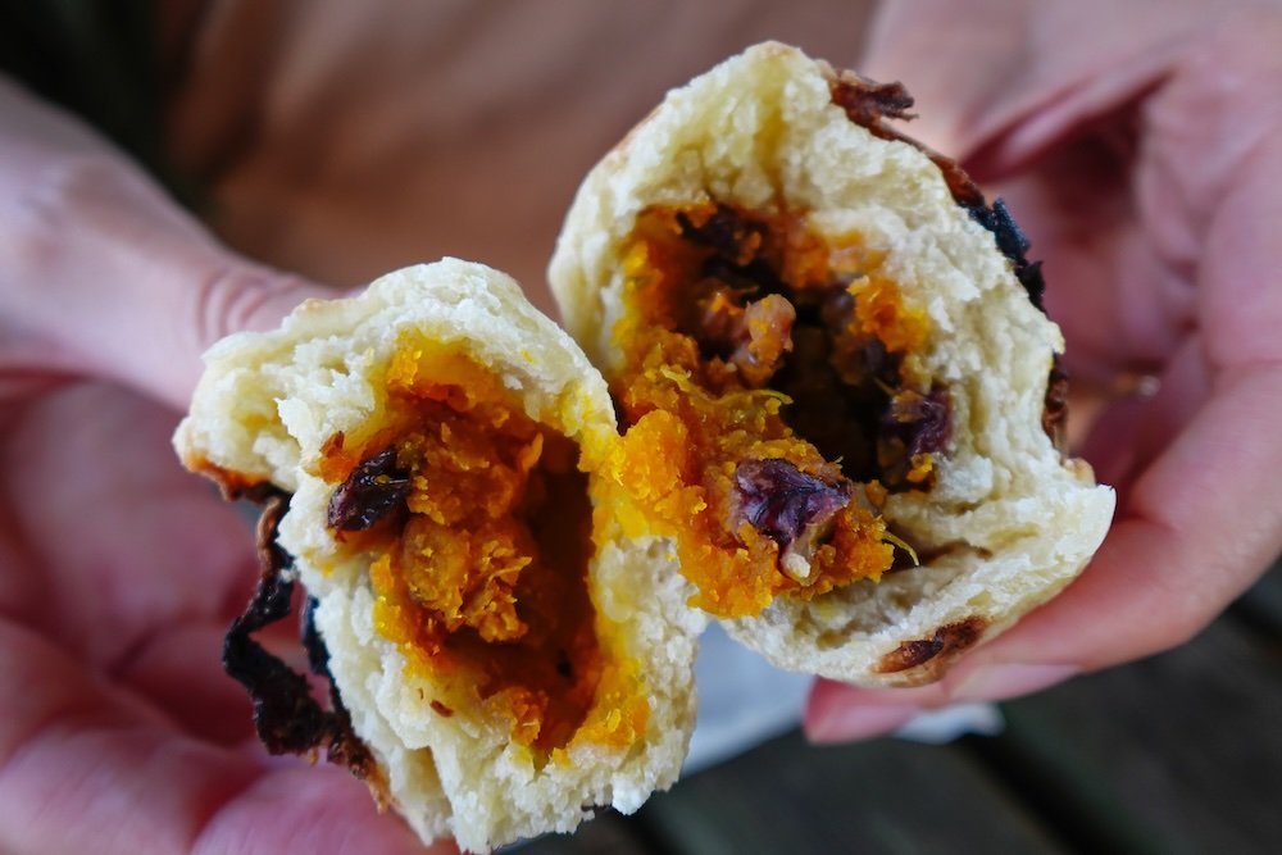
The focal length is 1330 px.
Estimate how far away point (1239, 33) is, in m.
0.198
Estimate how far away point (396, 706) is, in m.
0.138
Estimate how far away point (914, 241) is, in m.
0.150
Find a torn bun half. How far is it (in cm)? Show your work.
Position in the image: (827, 372)
Endpoints: (683, 90), (965, 649)
Apparent size = √((965 − 683)² + (649 − 90)²) = 626 px
Real size ≈ 7.0 cm
Depth = focal length × real size ÷ apparent size = 1330 × 7.0 ÷ 626 = 14.9 cm
